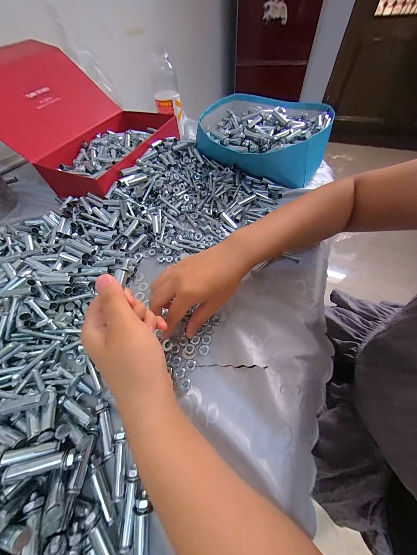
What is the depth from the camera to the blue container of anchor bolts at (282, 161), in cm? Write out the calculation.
Edge pixels: (195, 139), (328, 139)
True size parallel to the image plane ≈ 31.4 cm
Apparent size = 328 − 195 = 133 px
Focal length ≈ 190 px
Depth = focal length × true size ÷ apparent size = 190 × 31.4 ÷ 133 = 44.9 cm
